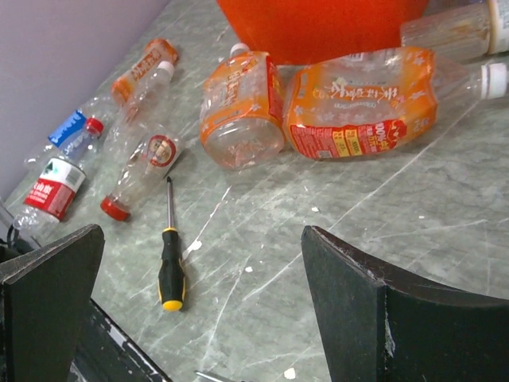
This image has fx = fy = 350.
Operator: With image x growing to the right, if the target is the dark red cap seen at (114, 208) and the gripper is at the bottle seen at (240, 113), is the error (target x minus gripper x) negative or positive?
Robot: Negative
Operator: If you crop this photo a little at a time from the top edge, which of the dark red cap seen at (114, 208) or the bottle seen at (240, 113) gets cut off first?
Robot: The bottle
Operator: Suppose a tracker confused the two and placed the dark red cap seen at (114, 208) at the bottle seen at (240, 113)'s location. In the image, is its error toward the left or right?
Robot: Right
